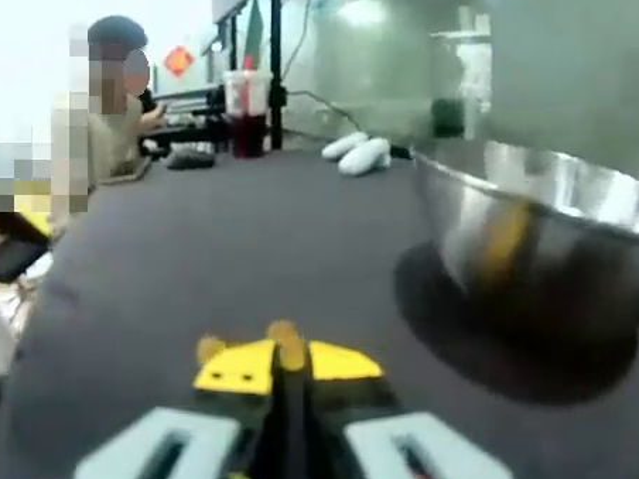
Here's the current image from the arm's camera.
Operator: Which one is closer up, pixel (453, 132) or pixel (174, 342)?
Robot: pixel (174, 342)
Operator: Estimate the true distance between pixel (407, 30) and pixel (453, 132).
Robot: about 311 mm
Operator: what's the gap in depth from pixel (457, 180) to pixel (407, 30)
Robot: about 533 mm
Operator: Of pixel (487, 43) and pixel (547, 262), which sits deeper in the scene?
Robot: pixel (487, 43)
